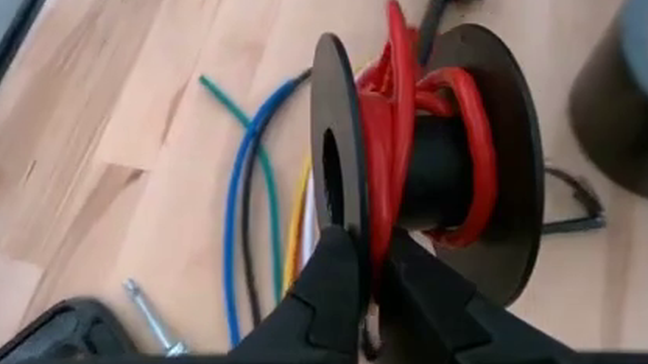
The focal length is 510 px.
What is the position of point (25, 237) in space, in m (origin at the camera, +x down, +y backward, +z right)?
(0.034, -0.308, -0.185)

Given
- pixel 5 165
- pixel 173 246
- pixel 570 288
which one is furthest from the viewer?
pixel 5 165

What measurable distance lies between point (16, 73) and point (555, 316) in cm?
38.2

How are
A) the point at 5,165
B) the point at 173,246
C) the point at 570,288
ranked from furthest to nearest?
the point at 5,165 > the point at 173,246 > the point at 570,288

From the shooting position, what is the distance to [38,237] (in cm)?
30.7

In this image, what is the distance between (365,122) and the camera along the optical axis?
0.333ft

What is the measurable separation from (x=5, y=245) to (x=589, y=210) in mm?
343

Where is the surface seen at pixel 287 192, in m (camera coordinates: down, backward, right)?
(0.006, -0.298, -0.022)

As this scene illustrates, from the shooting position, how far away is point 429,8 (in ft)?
1.042

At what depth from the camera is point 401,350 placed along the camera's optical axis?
0.081 metres

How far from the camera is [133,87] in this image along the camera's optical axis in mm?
338

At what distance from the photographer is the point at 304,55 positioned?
0.332 meters

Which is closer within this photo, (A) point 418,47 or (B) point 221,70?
(A) point 418,47

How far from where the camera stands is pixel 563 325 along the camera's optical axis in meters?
0.257

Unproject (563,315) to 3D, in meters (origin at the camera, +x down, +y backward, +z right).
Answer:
(0.067, -0.258, 0.121)

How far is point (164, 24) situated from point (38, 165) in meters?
0.129

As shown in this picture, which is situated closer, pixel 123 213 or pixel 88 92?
pixel 123 213

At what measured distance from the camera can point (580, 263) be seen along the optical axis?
26.6cm

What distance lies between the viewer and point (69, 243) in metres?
0.303

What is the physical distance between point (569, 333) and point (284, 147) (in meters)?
0.184

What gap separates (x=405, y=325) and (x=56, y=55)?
365 millimetres

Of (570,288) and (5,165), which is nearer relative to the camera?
(570,288)

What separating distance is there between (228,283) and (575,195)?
0.197m
